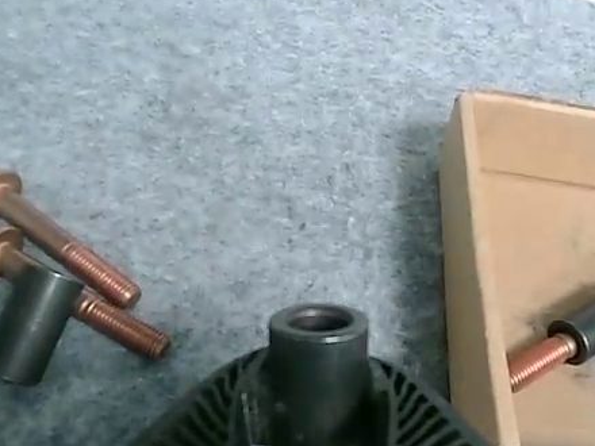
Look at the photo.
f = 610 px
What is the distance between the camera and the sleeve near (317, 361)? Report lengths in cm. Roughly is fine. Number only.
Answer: 11
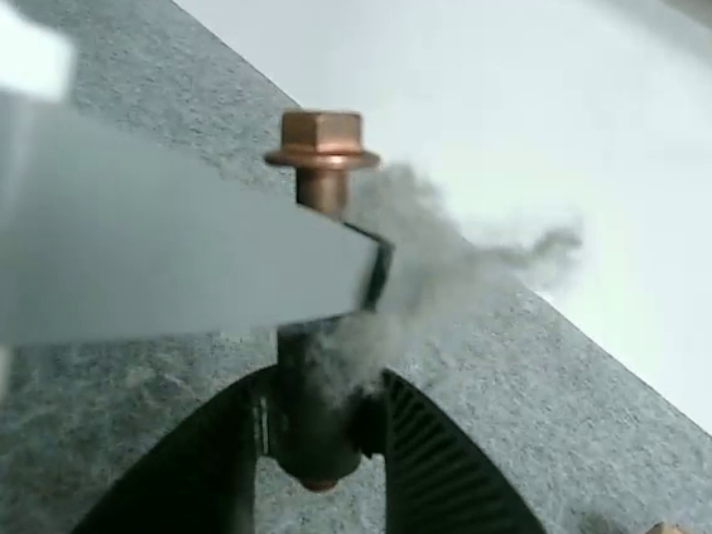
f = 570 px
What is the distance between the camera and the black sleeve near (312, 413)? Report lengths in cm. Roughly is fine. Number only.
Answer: 11
